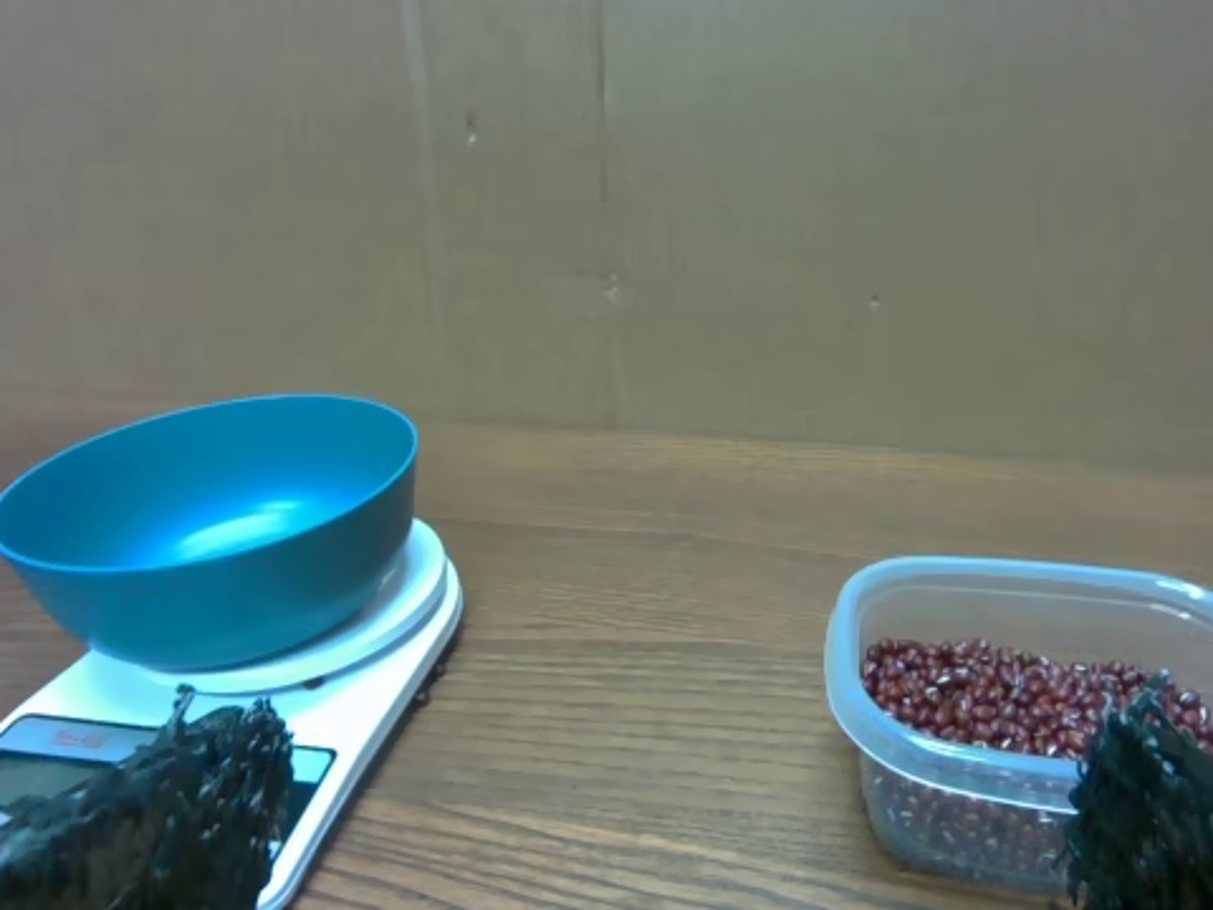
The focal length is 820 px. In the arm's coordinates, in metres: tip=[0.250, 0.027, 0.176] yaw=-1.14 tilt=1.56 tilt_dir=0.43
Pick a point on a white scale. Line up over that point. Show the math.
White scale: pixel (339, 686)
Spot straight below the gripper: below the image
Offset right in the image: about -0.149 m
Offset up in the image: about 0.200 m
Image right, in the arm's axes = (cos(yaw), sin(yaw)) = (cos(-1.14), sin(-1.14)) = (0.418, -0.909)
Image up, in the arm's axes = (-sin(yaw), cos(yaw)) = (0.909, 0.418)
Move = offset right * image right + offset up * image up = -0.149 * (0.418, -0.909) + 0.200 * (0.909, 0.418) = (0.120, 0.219) m
Target = tip + move = (0.250, 0.027) + (0.120, 0.219) = (0.370, 0.246) m
Length of the move = sqrt(0.120^2 + 0.219^2) = 0.250 m
Already lined up (within 0.02 m)? 0.250 >= 0.02, so no
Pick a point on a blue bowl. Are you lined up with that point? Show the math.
Blue bowl: pixel (200, 534)
Spot straight below the gripper: below the image
Offset right in the image: about -0.249 m
Offset up in the image: about 0.284 m
Image right, in the arm's axes = (cos(yaw), sin(yaw)) = (cos(-1.14), sin(-1.14)) = (0.418, -0.909)
Image up, in the arm's axes = (-sin(yaw), cos(yaw)) = (0.909, 0.418)
Move = offset right * image right + offset up * image up = -0.249 * (0.418, -0.909) + 0.284 * (0.909, 0.418) = (0.154, 0.345) m
Target = tip + move = (0.250, 0.027) + (0.154, 0.345) = (0.404, 0.372) m
Length of the move = sqrt(0.154^2 + 0.345^2) = 0.378 m
Lined up (within 0.02 m)? 0.378 >= 0.02, so no
